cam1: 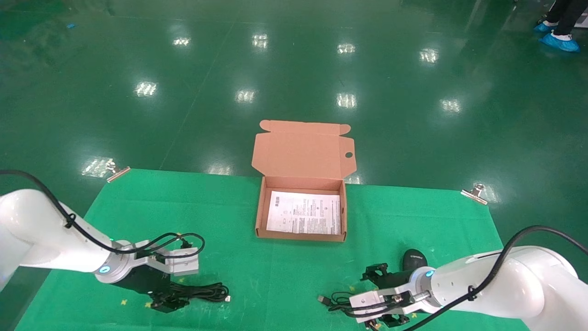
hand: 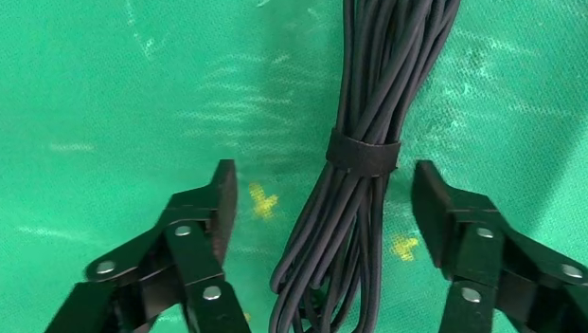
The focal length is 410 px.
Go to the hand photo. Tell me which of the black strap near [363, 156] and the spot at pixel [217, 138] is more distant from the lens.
spot at pixel [217, 138]

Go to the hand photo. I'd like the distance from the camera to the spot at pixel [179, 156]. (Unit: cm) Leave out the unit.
17.5

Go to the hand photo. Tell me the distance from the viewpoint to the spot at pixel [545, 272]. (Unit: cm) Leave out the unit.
10.1

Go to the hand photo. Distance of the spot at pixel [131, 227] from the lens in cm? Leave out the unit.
18.4

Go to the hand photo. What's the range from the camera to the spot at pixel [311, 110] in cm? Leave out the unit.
16.7

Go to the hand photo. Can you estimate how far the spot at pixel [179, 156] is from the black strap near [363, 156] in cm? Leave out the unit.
7.8

